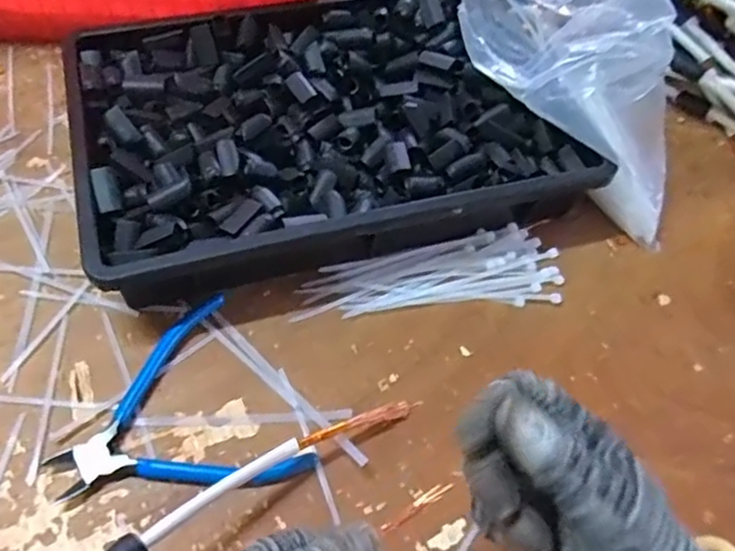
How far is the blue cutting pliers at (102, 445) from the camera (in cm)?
38.2
